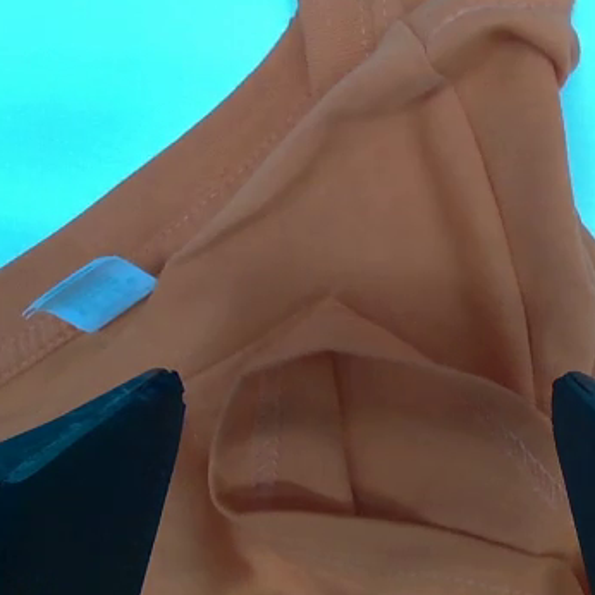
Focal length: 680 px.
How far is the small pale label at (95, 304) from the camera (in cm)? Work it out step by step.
True size: about 1.6 cm
Edge pixels: (74, 274), (107, 322)
Size in the image = sqrt((107 - 74)^2 + (322 - 274)^2) = 58 px
Depth = focal length * true size / size in the image = 680 * 1.6 / 58 = 18.8 cm
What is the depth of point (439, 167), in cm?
17.4
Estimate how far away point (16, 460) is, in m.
0.091
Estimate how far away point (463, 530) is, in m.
0.181
